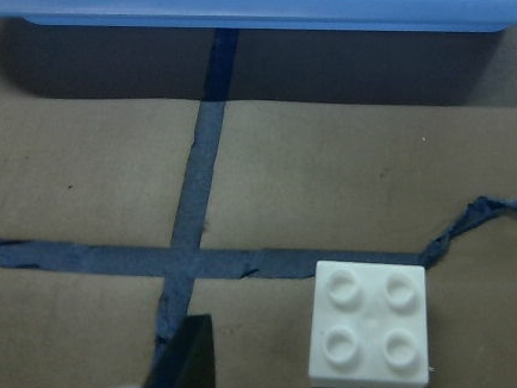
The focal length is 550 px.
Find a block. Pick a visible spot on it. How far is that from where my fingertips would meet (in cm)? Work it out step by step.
Where the fingertips would meet: pixel (379, 326), depth ~ 16.0 cm
Block: pixel (368, 344), depth ~ 15.1 cm
Ahead = object depth - fingertip depth = 15.1 - 16.0 = -0.9 cm
Right of the fingertips ~ -0.4 cm
Down from the fingertips ~ 0.1 cm
Straight-line distance = sqrt(ahead**2 + right**2 + down**2) = sqrt((-0.9)**2 + (-0.4)**2 + 0.1**2) = 1.0 cm
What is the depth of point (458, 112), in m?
0.216
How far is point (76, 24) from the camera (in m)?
0.237
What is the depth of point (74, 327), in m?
0.172
